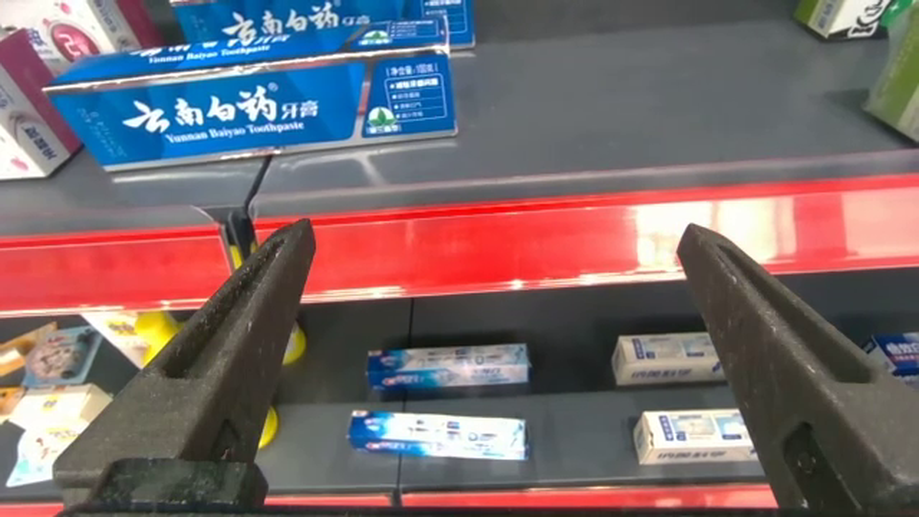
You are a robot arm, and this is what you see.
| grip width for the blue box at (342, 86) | 5.0 centimetres |
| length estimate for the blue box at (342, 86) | 18.1 centimetres |
